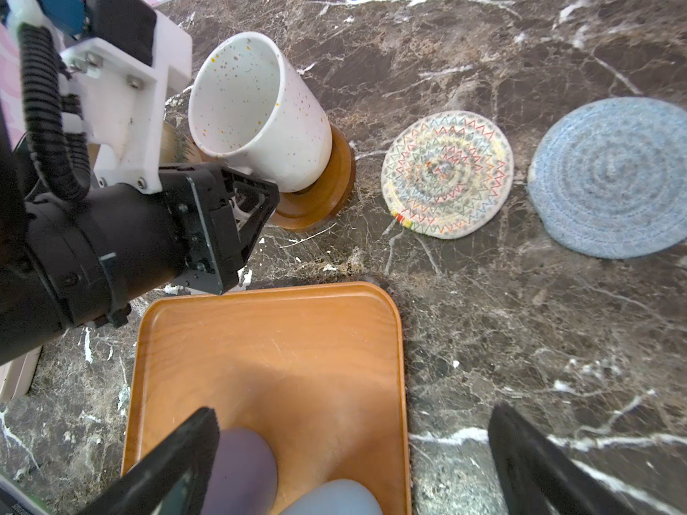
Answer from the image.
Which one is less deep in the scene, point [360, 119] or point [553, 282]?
Point [553, 282].
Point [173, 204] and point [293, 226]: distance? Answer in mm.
About 136 millimeters.
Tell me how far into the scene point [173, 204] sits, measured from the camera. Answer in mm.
About 157 millimeters.
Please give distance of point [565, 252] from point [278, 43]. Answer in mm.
About 375 millimeters.
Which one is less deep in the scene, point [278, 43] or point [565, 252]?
Point [565, 252].
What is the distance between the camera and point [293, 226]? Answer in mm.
About 286 millimeters.
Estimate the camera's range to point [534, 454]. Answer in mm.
About 70 millimeters.
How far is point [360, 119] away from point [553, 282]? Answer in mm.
About 216 millimeters.
